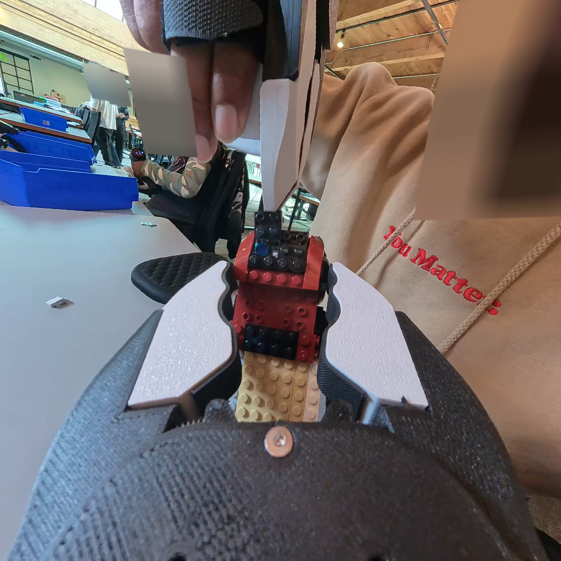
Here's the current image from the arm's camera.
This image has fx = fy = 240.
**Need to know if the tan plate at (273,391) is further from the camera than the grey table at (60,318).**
no

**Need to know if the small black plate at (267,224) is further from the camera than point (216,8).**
yes

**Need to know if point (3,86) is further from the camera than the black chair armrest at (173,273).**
yes

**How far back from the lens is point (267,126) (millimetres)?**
105 millimetres

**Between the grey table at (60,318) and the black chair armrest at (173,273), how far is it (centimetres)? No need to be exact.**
14 centimetres

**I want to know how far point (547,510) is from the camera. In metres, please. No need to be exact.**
0.18 metres

